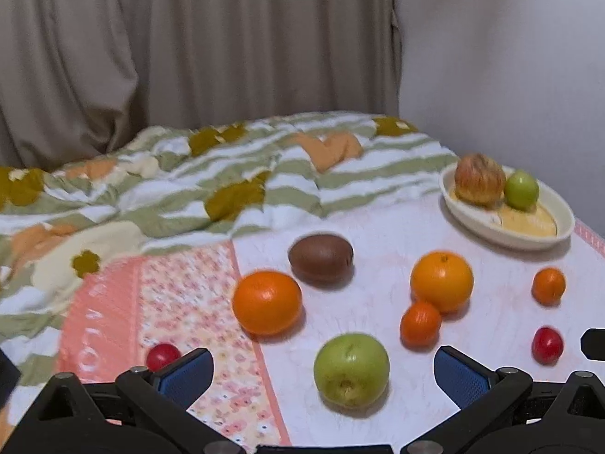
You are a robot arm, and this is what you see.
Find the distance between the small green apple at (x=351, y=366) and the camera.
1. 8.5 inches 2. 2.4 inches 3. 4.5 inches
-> 1
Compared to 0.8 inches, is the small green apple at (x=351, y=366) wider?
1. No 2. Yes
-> 2
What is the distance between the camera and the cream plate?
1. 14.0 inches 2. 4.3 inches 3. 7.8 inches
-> 1
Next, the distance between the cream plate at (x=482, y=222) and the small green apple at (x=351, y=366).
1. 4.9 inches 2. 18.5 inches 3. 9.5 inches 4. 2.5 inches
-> 3
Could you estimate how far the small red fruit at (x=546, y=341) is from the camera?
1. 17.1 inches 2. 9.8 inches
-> 2
